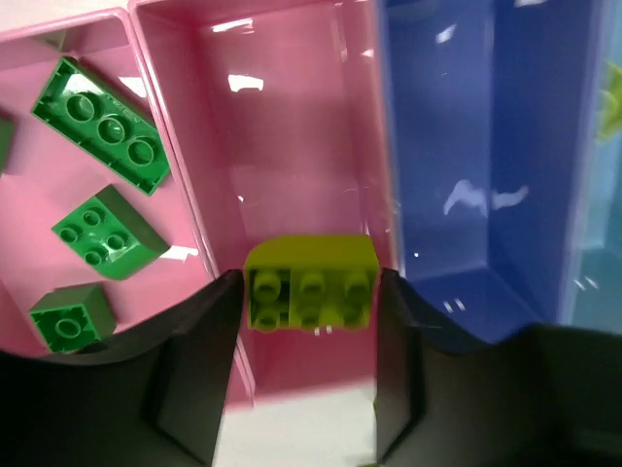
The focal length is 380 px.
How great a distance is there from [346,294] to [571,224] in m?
0.10

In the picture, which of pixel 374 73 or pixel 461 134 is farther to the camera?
pixel 461 134

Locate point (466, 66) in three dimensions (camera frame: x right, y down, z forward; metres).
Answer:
(0.078, -0.085, 0.189)

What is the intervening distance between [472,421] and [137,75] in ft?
0.65

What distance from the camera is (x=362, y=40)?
0.439 ft

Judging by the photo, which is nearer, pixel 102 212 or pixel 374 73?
pixel 374 73

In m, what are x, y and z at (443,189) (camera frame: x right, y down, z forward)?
(0.075, -0.027, 0.215)

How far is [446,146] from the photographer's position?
0.20 meters

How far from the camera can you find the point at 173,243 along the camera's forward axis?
0.22 m

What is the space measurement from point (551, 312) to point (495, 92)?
0.365ft

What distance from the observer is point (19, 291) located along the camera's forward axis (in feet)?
0.74

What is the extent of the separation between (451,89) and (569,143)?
67 mm

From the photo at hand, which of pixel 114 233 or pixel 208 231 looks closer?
pixel 208 231

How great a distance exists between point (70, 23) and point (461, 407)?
5.59 inches

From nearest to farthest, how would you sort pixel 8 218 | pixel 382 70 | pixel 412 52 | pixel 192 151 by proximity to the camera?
pixel 382 70 → pixel 192 151 → pixel 412 52 → pixel 8 218

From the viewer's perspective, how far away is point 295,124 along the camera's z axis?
19.5 cm

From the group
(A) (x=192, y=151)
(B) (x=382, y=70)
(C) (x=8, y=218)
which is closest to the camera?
(B) (x=382, y=70)

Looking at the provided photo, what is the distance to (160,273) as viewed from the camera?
0.745 ft

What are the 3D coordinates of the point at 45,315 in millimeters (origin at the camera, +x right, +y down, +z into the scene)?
(-149, 44, 212)

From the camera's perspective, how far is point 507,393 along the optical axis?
39mm

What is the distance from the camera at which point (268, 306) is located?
133 millimetres

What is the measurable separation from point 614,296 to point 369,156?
0.15 meters

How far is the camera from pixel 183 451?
8.2 cm
